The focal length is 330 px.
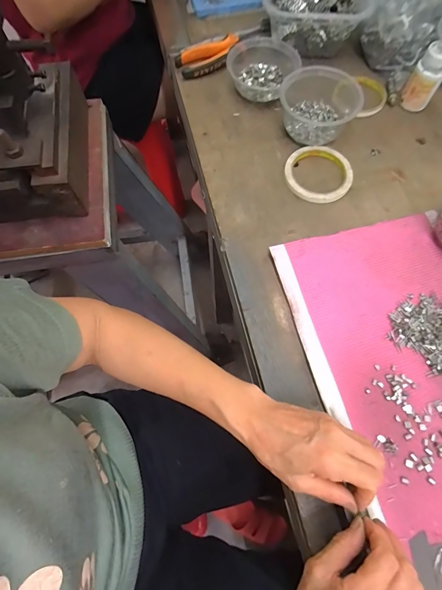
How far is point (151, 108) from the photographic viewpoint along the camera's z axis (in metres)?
0.839

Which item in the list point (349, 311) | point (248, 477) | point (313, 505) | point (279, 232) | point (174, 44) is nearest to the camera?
point (313, 505)

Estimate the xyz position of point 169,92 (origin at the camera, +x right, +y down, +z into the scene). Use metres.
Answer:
(-0.127, -0.498, 0.803)

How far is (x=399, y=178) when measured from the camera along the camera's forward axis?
1.593 ft

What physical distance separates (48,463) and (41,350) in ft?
0.286

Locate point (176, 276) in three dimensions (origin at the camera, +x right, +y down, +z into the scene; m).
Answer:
(-0.171, -0.071, 1.245)

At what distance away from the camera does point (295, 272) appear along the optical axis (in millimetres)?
419

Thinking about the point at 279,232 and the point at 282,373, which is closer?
the point at 282,373

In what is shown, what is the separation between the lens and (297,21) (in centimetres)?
52.3

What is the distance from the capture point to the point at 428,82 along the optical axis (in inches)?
19.23

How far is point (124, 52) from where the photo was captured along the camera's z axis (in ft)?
2.462

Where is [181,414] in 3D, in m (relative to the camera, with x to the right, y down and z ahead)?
(-0.066, 0.199, 0.546)

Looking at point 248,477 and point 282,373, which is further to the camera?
point 248,477

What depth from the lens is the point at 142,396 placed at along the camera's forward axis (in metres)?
0.566

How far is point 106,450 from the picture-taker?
1.357 feet

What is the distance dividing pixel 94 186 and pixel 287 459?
48.6 cm

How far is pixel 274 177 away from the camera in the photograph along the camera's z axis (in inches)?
18.93

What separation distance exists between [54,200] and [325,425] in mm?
453

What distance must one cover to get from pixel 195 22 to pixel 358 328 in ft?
2.080

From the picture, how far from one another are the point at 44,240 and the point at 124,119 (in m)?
0.510

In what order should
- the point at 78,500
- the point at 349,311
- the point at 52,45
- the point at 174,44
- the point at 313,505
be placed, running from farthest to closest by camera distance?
the point at 52,45 → the point at 174,44 → the point at 349,311 → the point at 313,505 → the point at 78,500

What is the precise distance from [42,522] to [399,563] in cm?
27.3

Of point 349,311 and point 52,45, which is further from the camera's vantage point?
point 52,45
